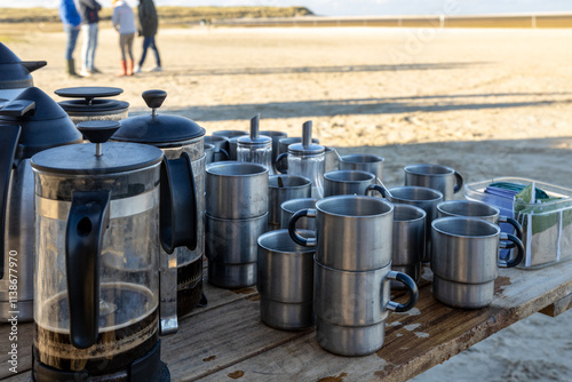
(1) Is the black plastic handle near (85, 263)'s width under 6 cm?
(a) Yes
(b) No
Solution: a
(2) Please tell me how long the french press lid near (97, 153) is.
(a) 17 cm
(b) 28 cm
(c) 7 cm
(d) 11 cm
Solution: d
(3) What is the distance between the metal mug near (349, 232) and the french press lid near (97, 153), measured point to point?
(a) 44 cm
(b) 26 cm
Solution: b
